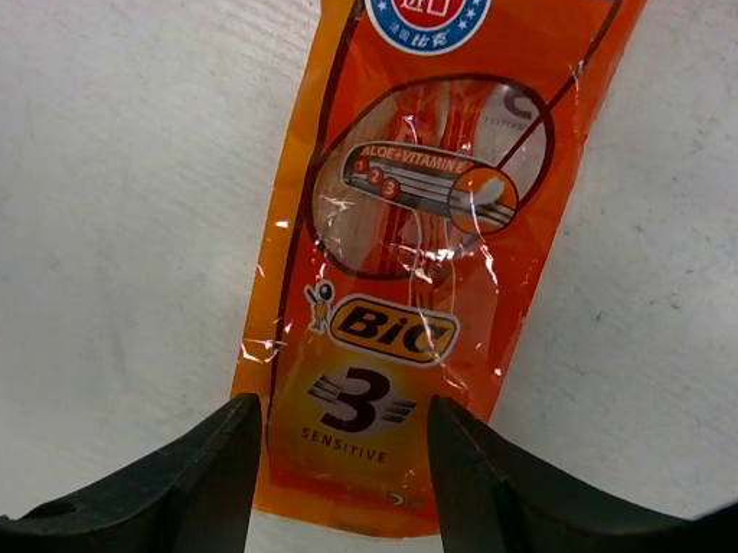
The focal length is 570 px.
[request] Estimate depth: the orange razor packet near (451, 98).
[reply] Around 12.5 cm
[request] Camera view: the orange razor packet near (451, 98) left or right of the gripper?
[reply] Right
